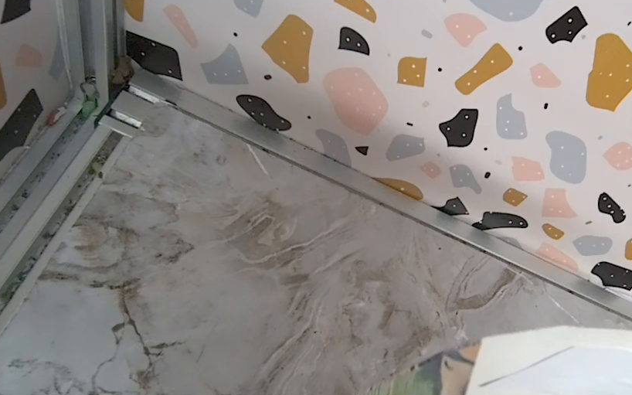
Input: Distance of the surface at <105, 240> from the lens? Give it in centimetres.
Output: approx. 39.1cm
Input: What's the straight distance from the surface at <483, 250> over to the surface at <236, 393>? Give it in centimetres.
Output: approx. 26.3cm
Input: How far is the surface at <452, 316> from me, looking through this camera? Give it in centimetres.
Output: approx. 42.9cm
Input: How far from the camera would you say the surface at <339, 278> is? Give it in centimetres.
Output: approx. 42.1cm
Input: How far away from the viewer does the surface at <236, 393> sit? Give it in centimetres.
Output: approx. 35.1cm
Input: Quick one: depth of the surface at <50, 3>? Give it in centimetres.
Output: approx. 42.9cm
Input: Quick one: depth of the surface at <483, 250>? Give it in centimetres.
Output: approx. 48.4cm
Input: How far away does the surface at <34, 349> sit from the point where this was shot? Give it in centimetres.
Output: approx. 34.2cm
